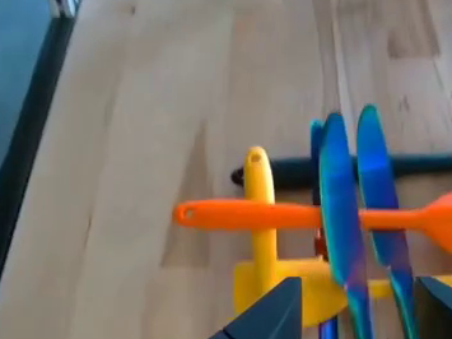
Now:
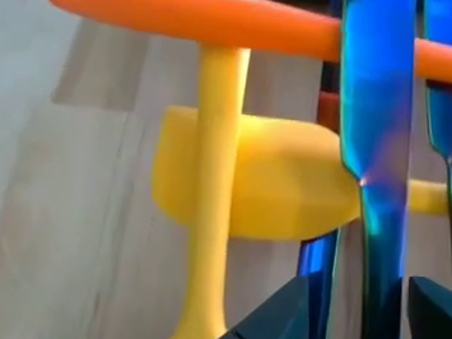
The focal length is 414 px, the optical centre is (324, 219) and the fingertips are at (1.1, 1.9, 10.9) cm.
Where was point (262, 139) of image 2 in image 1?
[289, 271]
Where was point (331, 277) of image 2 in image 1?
out of view
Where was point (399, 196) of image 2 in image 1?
[363, 292]
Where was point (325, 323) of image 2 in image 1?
out of view
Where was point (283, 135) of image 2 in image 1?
[300, 268]
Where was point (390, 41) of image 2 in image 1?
[346, 209]
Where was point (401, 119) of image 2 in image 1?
[359, 249]
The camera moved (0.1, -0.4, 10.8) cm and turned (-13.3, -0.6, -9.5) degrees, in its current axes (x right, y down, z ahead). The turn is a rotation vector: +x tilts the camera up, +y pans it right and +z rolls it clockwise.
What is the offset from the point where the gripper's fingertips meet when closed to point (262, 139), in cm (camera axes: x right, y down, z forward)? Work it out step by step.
Match in image 1: (289, 271)
Lens distortion: small
Corrected for the turn = (289, 271) rotated by (13.3, 0.6, 9.5) degrees = (293, 169)
Parallax in x = 293 − 262 = 31 px
Pixels from centre = 293 − 324 = -31 px
Depth = (focal length × move right − pixels from centre × move ahead) ÷ parallax = (414 × 0.1 − (-31) × 10.8) ÷ 31 = (41.4 − (-334.8)) ÷ 31 = 376.2 ÷ 31 = 12.1 cm
Right of the camera = (x − centre x) × depth ÷ focal length = (262 − 324) × 12.1 ÷ 414 = -1.8 cm
Down from the camera = (y − centre y) × depth ÷ focal length = (139 − 219) × 12.1 ÷ 414 = -2.3 cm
Offset = (right, down, depth) − fingertips = (-1.8, -2.3, 12.1) − (1.1, 1.9, 10.9) = (-2.9, -4.2, 1.2) cm
If I closed now, would that point be between the fingertips? no
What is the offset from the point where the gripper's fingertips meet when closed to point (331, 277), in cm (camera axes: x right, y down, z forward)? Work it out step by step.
Match in image 1: out of view, so can't triangulate
Depth ≈ 12.8 cm
Right of the camera = (x − centre x) × depth ÷ focal length = (331 − 324) × 12.8 ÷ 414 = 0.2 cm
Down from the camera = (y − centre y) × depth ÷ focal length = (277 − 219) × 12.8 ÷ 414 = 1.8 cm
Offset = (right, down, depth) − fingertips = (0.2, 1.8, 12.8) − (1.1, 1.9, 10.9) = (-0.9, -0.1, 1.9) cm
If I closed now, would that point be between the fingertips? no
